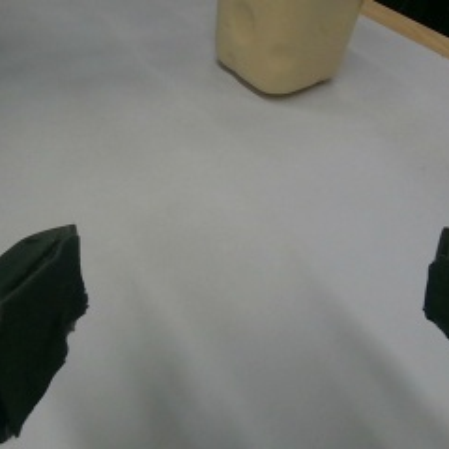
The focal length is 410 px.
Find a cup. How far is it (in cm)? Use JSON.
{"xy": [285, 43], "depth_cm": 27.1}
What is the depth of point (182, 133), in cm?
27.1
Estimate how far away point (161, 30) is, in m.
0.37
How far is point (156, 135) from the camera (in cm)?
26.8
